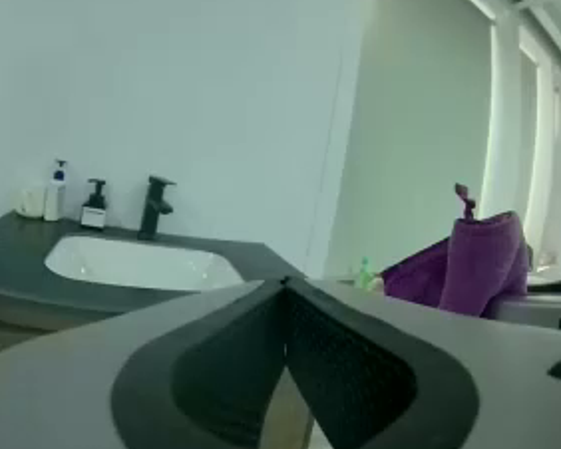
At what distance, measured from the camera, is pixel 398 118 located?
146.5 cm

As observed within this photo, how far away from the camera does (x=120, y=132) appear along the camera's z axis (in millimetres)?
820

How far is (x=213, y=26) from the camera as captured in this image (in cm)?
84.1

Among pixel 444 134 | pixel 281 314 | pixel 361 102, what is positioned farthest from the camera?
pixel 444 134

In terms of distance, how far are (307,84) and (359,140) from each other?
0.43 m

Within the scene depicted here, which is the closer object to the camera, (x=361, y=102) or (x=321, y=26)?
(x=321, y=26)

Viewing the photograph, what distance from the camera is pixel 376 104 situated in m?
1.37

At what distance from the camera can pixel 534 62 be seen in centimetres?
229.9

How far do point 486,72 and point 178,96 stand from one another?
7.536 feet

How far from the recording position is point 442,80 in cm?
159.9

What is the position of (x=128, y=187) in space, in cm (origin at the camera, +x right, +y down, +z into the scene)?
(-47.4, -9.6, 87.9)

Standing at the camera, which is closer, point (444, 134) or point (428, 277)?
point (428, 277)

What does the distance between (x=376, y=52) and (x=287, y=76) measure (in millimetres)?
634

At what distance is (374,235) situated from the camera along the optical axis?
1.57 metres

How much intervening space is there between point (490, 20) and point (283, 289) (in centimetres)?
293.7

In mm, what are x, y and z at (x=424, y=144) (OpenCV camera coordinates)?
(846, -431, 1616)

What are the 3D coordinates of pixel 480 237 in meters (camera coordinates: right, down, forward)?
(0.115, 0.013, 0.162)

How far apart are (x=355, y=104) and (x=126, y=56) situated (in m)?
1.00

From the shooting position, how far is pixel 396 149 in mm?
1509

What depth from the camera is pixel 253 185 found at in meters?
1.06

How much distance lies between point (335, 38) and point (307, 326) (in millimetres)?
1257

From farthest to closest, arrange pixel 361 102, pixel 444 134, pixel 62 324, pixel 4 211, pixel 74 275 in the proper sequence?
pixel 444 134 → pixel 361 102 → pixel 4 211 → pixel 74 275 → pixel 62 324

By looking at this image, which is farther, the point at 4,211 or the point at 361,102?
the point at 361,102
